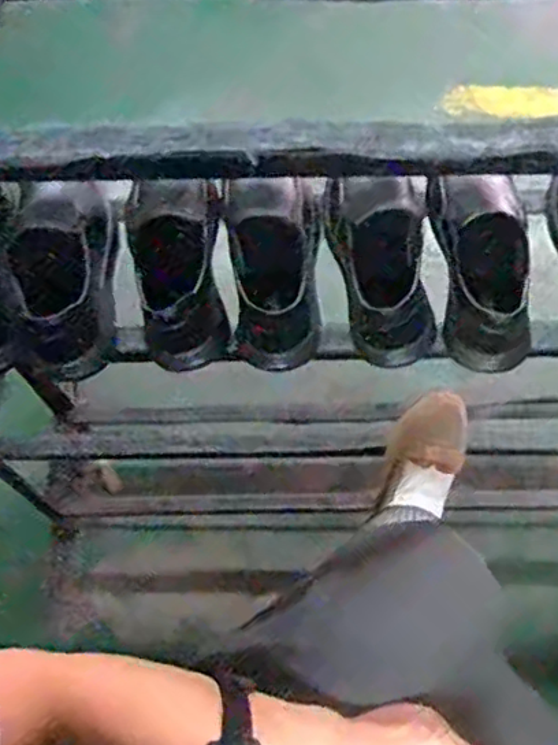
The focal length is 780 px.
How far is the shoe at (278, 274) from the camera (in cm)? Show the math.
Opposite edges: (271, 179), (275, 371)
Physical span across the view ~ 19.4 cm
Span in the image = sqrt((275 - 271)**2 + (371 - 179)**2) = 192 px
Distance = focal length * physical span / span in the image = 780 * 19.4 / 192 = 78.8 cm
